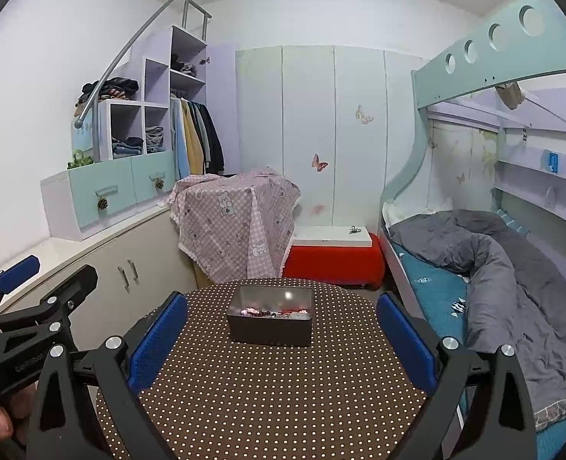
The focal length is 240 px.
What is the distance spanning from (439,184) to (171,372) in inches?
79.23

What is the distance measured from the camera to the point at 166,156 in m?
1.21

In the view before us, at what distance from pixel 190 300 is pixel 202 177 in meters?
1.02

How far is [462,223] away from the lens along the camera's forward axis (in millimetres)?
1234

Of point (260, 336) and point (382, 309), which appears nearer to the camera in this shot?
point (382, 309)

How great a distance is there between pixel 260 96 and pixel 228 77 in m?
0.30

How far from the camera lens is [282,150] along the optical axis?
5.700 ft

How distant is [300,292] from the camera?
1.444ft

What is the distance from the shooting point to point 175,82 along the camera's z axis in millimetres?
1300

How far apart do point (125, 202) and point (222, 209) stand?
49.8cm

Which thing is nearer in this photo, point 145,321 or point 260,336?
point 145,321

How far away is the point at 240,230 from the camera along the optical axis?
1.18m

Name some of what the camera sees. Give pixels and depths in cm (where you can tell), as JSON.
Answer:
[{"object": "beige cabinet run", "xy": [101, 269], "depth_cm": 70.4}, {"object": "red bench", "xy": [332, 261], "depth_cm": 158.8}, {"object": "round brown polka-dot table", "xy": [267, 399], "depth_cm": 27.5}, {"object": "pink checked cloth", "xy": [236, 223], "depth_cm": 118.0}, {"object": "dark rectangular box", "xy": [270, 328], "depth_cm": 36.3}, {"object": "grey duvet", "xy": [511, 269]}]

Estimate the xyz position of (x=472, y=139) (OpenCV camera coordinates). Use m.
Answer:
(1.569, -0.745, 1.376)

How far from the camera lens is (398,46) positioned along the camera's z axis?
4.135 feet

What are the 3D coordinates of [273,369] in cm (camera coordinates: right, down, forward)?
(-1.5, 22.2, 33.1)

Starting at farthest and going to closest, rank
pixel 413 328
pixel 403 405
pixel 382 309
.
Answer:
pixel 403 405 > pixel 382 309 > pixel 413 328

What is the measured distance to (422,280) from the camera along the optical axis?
0.98 metres
